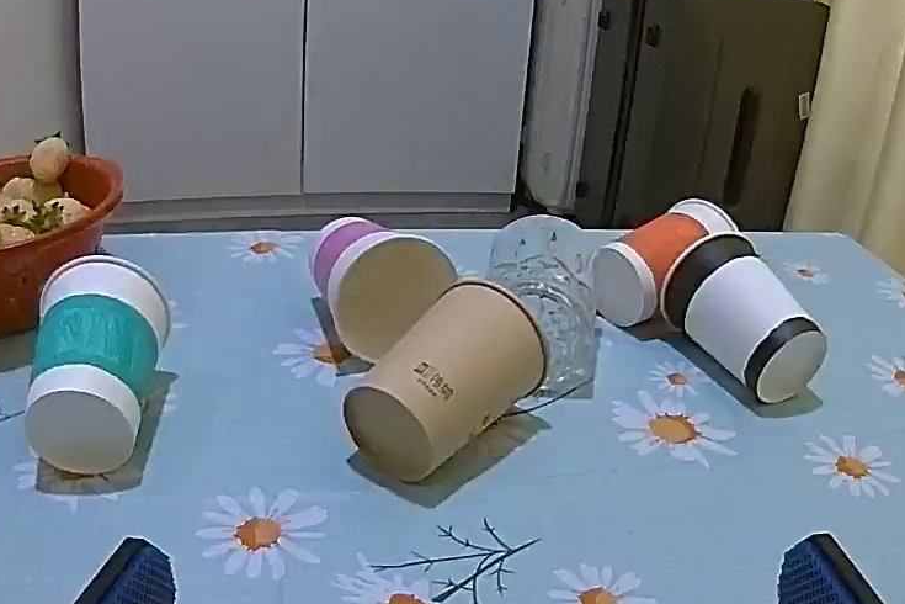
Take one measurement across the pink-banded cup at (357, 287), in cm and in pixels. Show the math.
True size ≈ 6.3 cm
Opposite edges: (328, 318), (409, 233)
Size in pixels = sqrt((409 - 328)^2 + (318 - 233)^2) = 117 px
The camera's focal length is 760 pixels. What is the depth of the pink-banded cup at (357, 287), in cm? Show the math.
Depth = focal length * true size / size in pixels = 760 * 6.3 / 117 = 40.9 cm
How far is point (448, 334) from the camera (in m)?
0.35
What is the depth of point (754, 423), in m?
0.41
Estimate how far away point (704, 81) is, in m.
1.23
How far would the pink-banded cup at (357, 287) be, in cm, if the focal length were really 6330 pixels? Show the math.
Depth = focal length * true size / size in pixels = 6330 * 6.3 / 117 = 340.8 cm
